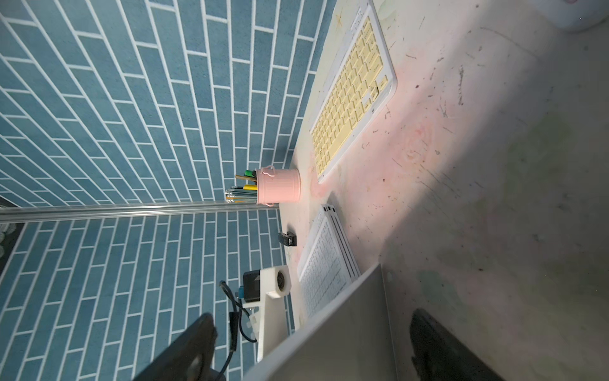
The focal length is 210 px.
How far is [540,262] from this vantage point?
0.409ft

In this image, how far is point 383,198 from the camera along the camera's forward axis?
25.6cm

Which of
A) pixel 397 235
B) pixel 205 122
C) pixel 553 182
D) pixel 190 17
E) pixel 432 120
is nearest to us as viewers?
pixel 553 182

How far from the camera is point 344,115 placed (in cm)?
33.0

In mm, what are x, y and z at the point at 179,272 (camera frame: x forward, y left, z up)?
(740, 443, -245)

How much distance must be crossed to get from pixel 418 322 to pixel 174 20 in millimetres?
513

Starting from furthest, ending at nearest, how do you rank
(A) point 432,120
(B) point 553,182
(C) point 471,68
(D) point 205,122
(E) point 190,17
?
(D) point 205,122 > (E) point 190,17 > (A) point 432,120 > (C) point 471,68 > (B) point 553,182

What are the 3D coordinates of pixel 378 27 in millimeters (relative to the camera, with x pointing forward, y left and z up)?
(249, -83, 184)

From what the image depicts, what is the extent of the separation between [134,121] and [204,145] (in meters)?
0.16

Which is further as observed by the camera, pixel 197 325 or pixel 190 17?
pixel 190 17

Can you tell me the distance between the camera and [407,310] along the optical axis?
0.23 m

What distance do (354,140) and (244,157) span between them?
473mm

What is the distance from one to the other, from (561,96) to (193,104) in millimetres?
583

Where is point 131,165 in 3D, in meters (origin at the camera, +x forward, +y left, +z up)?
(0.628, 0.518, 0.087)

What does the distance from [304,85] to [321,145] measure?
0.19 m

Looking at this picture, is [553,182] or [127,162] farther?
[127,162]

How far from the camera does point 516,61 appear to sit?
13.3 centimetres

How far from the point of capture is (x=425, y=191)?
0.20 metres

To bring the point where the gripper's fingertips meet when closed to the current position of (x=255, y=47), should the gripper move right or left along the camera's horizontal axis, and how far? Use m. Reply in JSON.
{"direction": "left", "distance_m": 0.104}

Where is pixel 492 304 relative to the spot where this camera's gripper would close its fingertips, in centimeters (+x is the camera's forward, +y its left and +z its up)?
(5.4, -12.9, -1.9)

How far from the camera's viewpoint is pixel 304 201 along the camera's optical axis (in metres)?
0.56

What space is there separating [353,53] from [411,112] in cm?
14.6

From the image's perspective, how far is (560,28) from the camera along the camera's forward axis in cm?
11.5

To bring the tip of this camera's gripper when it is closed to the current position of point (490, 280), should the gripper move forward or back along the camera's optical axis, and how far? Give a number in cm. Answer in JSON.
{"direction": "forward", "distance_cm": 5.4}

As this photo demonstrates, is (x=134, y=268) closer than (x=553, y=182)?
No

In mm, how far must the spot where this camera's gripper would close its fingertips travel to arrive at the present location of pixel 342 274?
235

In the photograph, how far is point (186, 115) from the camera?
523mm
